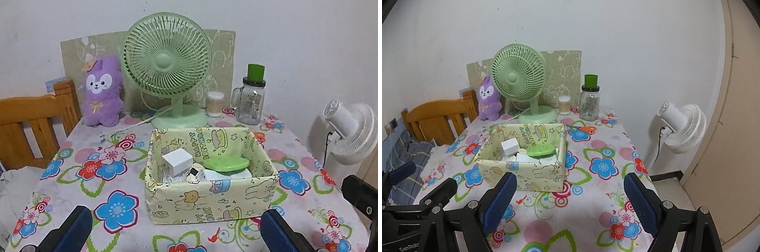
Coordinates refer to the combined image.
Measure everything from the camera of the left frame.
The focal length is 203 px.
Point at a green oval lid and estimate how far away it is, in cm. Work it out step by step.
Location: (225, 165)
Edge pixels: (202, 164), (248, 164)
Apparent size = 248 - 202 = 46 px
True size: about 8.4 cm
Depth = focal length * true size / apparent size = 203 * 8.4 / 46 = 37.1 cm
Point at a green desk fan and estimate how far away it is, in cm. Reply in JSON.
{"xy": [168, 65], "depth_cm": 42.5}
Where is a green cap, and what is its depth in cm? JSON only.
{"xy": [255, 73], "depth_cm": 52.5}
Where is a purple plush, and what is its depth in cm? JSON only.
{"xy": [101, 91], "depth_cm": 57.0}
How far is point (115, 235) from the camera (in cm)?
30.3
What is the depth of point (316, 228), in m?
0.28
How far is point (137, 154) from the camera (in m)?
0.49
